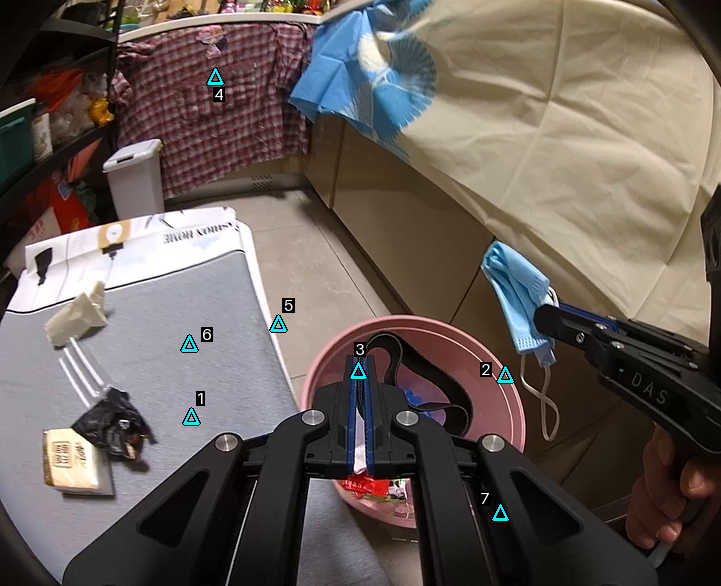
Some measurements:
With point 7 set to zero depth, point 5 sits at 61.8cm.
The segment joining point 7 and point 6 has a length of 25.8cm.
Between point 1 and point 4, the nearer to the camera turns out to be point 1.
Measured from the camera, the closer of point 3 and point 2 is point 3.
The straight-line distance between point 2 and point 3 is 26.9cm.
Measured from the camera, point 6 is 21.8cm away.
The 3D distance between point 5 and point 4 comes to 92.4cm.
